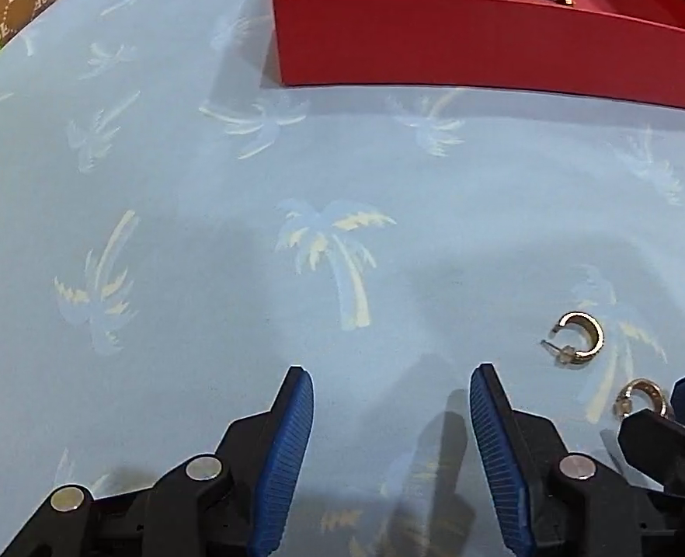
Where along the depth axis is the point at <25, 2>, counting from the camera?
253 millimeters
does the point at <54, 179> sit further than 80 millimeters away from the lens
Yes
Estimate how far from the lens the point at <372, 176> is.
182 millimeters
Compute the depth of the point at <203, 392> in camera coordinates.
137 millimeters
